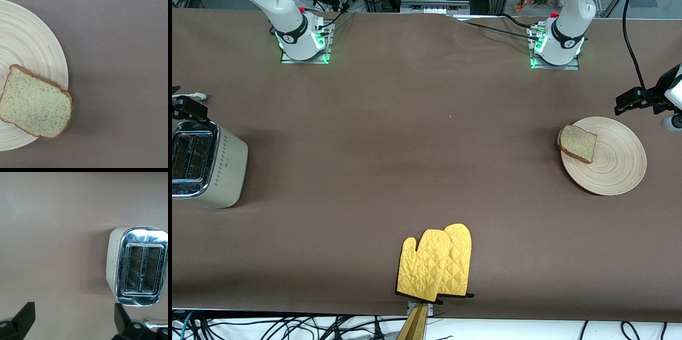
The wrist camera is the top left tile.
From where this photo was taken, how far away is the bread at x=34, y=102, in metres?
0.515
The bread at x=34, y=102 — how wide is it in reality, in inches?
5.5
